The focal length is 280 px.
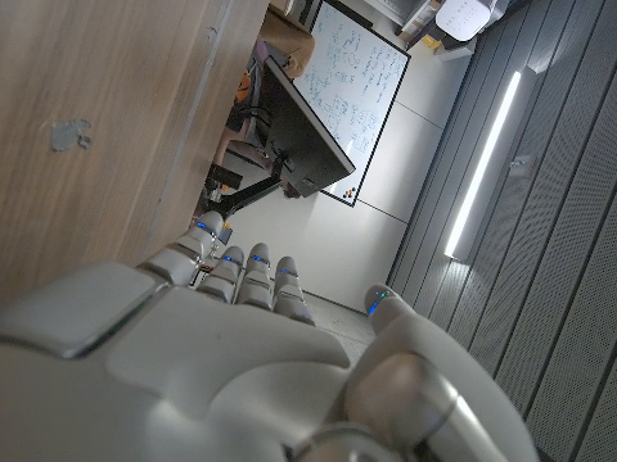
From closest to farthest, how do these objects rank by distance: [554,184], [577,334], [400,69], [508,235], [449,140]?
[577,334]
[554,184]
[508,235]
[400,69]
[449,140]

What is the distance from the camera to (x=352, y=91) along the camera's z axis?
2.19m

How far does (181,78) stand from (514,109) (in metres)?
2.23

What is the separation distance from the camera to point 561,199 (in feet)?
4.80

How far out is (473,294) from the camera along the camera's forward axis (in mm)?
1755

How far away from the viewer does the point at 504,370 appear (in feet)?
4.71

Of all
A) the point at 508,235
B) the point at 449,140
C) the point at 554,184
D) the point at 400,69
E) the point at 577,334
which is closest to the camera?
the point at 577,334

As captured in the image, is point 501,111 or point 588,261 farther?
point 501,111

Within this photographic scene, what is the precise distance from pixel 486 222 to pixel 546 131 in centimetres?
57.8

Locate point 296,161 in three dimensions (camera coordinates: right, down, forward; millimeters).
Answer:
(-43, -230, 1023)

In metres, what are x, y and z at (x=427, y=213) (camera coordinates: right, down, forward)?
(1.033, -0.137, 2.457)

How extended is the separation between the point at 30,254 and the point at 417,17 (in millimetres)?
2662

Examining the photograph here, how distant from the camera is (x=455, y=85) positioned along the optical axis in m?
2.62

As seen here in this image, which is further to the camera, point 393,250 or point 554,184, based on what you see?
point 393,250

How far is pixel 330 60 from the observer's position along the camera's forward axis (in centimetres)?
213.2

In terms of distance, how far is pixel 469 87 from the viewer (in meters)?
2.50

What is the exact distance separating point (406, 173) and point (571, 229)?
1.39m

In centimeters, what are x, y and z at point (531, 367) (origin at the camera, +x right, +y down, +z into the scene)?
(105.9, 60.2, 132.1)

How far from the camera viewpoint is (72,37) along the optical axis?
14.3 cm

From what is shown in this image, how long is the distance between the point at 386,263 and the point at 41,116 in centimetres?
269.8

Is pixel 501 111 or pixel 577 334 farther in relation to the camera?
pixel 501 111

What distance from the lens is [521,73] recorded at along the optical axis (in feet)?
6.08

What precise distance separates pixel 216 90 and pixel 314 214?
205.8 cm
